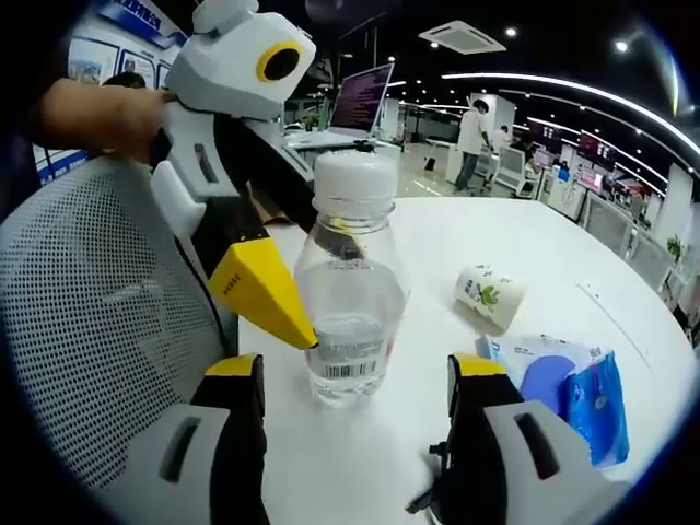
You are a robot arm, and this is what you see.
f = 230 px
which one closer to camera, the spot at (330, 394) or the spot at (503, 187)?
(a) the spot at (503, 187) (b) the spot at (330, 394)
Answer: b
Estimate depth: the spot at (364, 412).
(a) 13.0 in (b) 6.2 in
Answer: b
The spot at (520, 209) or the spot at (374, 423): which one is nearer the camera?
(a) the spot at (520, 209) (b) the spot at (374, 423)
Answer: b
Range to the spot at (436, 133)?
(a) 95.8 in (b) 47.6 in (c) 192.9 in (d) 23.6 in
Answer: c
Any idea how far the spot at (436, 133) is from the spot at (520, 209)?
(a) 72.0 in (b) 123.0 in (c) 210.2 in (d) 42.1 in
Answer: c
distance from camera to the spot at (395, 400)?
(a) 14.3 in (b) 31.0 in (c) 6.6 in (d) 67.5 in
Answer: c
